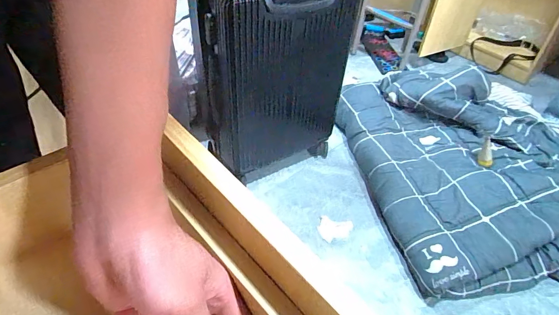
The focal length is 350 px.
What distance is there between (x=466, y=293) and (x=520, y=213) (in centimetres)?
31.5

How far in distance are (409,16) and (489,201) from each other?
1.205m

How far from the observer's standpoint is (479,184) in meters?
1.111

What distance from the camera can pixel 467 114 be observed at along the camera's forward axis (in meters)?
1.278

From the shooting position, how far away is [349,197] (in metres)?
1.196

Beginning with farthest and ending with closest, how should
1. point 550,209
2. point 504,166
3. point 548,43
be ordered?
1. point 548,43
2. point 504,166
3. point 550,209

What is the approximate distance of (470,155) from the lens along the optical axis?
3.957 feet

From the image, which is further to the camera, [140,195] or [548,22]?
[548,22]

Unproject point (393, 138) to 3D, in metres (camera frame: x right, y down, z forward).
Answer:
(0.432, -0.073, 1.293)

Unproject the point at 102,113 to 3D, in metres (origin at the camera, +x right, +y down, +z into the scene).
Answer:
(-0.109, -0.028, 0.232)

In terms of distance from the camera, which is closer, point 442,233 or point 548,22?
point 442,233

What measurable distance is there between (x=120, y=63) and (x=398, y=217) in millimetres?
1009

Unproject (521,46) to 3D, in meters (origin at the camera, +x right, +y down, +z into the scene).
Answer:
(1.366, -0.621, 1.836)

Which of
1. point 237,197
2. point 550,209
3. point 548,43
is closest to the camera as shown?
point 237,197

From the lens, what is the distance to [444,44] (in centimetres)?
177.4

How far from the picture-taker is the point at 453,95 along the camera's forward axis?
50.10 inches

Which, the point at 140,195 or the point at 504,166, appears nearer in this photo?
the point at 140,195

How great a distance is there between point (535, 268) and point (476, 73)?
71.2cm

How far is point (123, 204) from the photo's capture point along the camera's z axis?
22.4 cm

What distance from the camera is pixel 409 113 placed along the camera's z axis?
132.7 centimetres

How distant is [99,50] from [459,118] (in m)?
1.310

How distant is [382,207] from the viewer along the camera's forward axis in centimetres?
114.5

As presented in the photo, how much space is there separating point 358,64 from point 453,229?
3.760ft
